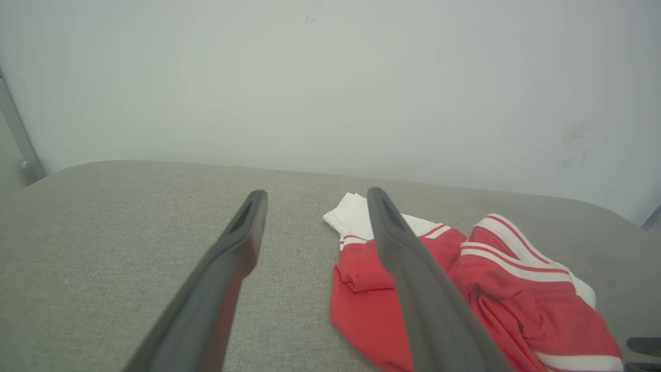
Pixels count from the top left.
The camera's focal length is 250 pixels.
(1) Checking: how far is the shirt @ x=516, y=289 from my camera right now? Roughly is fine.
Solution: 20 cm
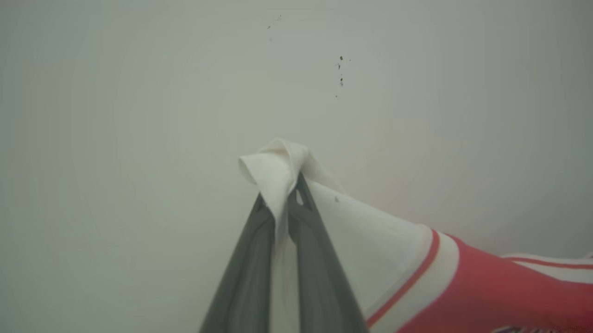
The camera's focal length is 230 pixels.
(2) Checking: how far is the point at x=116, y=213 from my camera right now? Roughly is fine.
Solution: 27 cm
